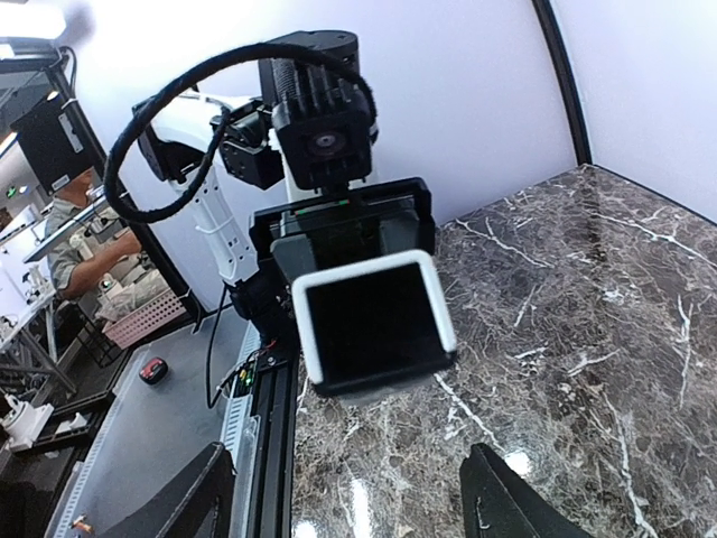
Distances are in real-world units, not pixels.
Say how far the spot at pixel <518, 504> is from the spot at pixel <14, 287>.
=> 3.893 m.
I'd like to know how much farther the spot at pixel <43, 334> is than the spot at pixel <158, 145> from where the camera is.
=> 2.332 m.
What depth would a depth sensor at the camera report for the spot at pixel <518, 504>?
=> 0.062 m.
